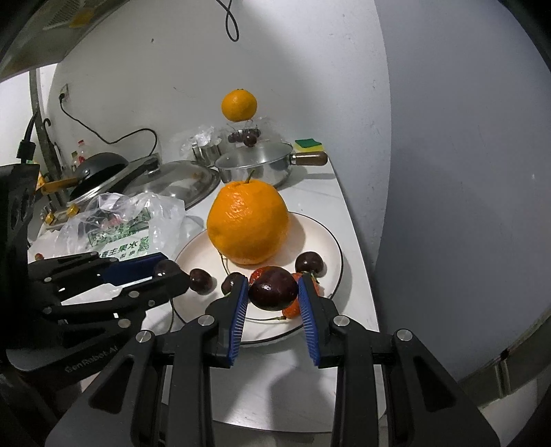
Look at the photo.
How broad is the orange near <247, 221>?
A. 0.572 m B. 0.085 m C. 0.160 m D. 0.302 m

B

Between the orange near <247, 221> and the white plate, which is nearer the lens?
A. the white plate B. the orange

B

